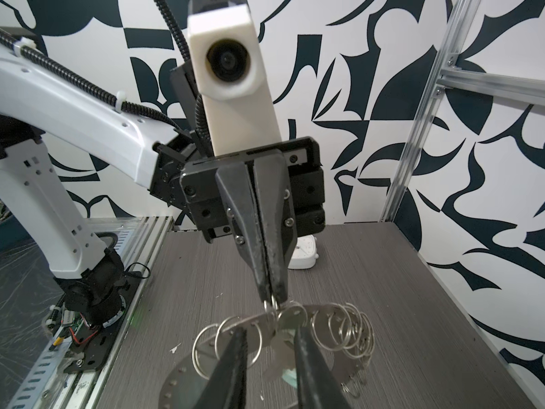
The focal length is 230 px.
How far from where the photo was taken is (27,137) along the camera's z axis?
287mm

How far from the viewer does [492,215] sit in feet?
1.560

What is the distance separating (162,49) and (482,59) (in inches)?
27.20

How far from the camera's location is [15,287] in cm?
51.0

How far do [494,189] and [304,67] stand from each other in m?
0.482

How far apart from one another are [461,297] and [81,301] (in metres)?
0.792

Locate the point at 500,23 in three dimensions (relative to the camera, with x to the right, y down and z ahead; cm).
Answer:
(44.9, -33.3, 45.3)

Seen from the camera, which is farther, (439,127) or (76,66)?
(439,127)

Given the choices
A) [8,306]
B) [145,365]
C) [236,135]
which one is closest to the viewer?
[236,135]

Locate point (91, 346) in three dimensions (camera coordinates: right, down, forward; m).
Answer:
(-0.330, 0.243, 0.414)

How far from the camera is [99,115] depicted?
0.236 metres

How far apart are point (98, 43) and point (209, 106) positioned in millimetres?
545

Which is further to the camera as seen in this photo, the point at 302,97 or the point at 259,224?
the point at 302,97

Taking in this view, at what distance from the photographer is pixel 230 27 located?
108 millimetres

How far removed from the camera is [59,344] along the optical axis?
1.341 feet

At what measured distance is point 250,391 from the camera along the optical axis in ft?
1.229

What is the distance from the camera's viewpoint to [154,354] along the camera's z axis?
0.416m

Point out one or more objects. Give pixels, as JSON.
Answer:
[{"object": "pale metal key", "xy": [289, 317]}, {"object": "keyring", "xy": [195, 351]}]
